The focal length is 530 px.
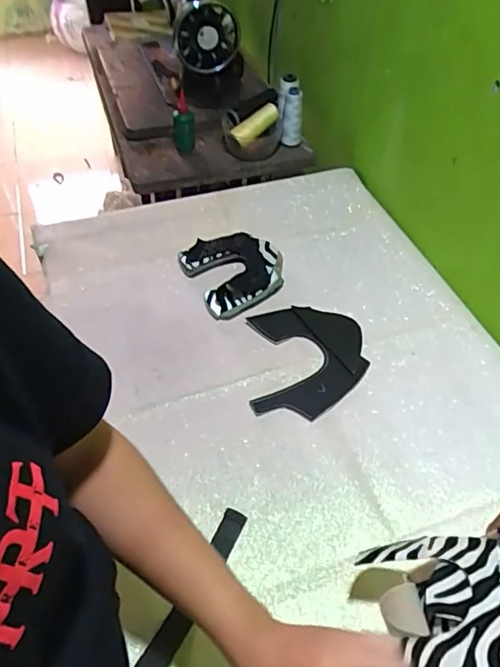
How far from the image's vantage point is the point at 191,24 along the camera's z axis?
99.0 cm

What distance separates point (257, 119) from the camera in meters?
1.034

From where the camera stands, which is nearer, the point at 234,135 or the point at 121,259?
the point at 121,259

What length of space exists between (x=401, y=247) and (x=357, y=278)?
106 mm

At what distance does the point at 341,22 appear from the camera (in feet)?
3.384

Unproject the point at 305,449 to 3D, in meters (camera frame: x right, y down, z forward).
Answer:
(0.067, 0.141, 0.641)

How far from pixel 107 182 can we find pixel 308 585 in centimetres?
212.2

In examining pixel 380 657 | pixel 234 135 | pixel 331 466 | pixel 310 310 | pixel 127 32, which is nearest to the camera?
pixel 380 657

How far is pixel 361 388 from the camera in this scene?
709 millimetres

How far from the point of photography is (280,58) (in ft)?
4.090

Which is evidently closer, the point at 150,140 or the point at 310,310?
the point at 310,310

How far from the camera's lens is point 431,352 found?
753 mm

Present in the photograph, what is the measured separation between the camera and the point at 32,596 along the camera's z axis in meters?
0.230

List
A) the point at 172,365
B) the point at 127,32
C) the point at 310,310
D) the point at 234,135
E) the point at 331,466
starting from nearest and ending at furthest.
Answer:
the point at 331,466 < the point at 172,365 < the point at 310,310 < the point at 234,135 < the point at 127,32

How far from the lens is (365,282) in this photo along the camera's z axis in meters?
0.854

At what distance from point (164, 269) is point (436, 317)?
42.5 centimetres

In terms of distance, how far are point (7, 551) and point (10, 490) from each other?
0.082 ft

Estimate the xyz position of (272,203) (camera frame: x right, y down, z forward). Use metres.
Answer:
(0.042, -0.241, 0.977)

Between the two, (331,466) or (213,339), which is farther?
(213,339)

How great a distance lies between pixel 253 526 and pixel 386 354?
0.315 meters

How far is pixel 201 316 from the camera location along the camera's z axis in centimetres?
78.3

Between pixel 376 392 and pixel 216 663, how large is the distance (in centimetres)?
36.9

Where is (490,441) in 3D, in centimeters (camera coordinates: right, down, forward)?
(29.8, 13.4, 65.5)
